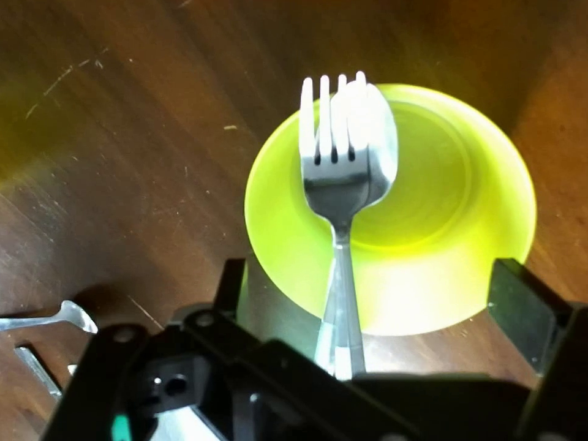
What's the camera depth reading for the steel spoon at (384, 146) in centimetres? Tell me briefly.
Estimated at 16.5 cm.

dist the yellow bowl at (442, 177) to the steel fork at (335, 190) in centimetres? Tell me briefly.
7.1 cm or so.

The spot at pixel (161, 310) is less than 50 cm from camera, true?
yes

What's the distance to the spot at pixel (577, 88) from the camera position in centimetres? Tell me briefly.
Approximately 19.0 cm.

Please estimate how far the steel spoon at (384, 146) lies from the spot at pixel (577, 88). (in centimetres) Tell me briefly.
About 9.3 cm, straight-line.

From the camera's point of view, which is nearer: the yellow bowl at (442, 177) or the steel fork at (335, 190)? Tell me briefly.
It's the steel fork.

